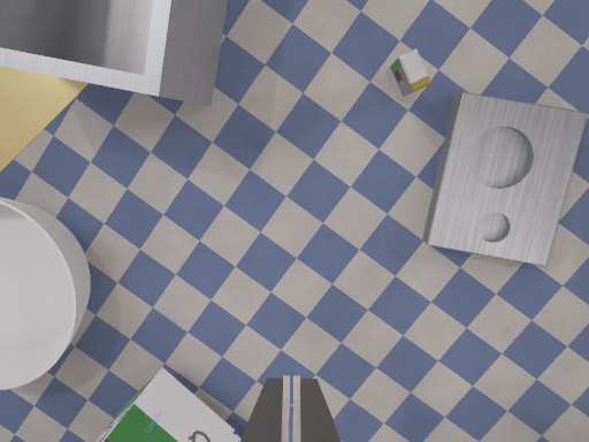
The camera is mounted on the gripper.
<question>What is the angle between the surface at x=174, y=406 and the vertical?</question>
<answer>Around 19°</answer>
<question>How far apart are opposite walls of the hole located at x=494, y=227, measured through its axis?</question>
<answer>Around 1.4 centimetres</answer>
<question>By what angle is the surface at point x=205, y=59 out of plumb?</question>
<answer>Around 0°</answer>
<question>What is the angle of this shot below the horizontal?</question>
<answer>Around 79°</answer>
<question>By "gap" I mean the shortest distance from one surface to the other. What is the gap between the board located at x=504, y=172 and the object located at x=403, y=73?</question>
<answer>Around 2.0 centimetres</answer>
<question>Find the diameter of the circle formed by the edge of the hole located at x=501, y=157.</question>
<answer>Around 2.8 centimetres</answer>
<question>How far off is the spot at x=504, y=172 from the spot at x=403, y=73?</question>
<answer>Around 7.9 centimetres</answer>
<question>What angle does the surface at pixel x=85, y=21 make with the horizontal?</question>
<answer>Around 0°</answer>
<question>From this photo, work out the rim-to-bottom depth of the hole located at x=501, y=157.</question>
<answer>Around 0.7 centimetres</answer>
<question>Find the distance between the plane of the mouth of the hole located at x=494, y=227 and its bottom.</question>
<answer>Around 0.5 centimetres</answer>
